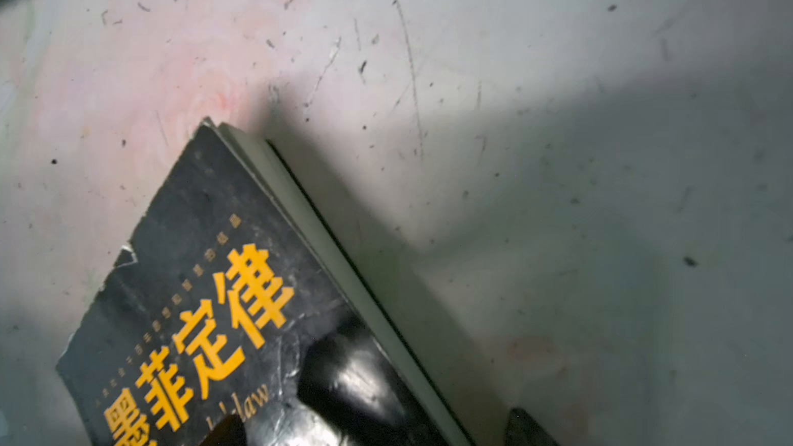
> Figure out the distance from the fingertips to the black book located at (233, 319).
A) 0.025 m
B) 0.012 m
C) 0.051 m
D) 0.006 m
C
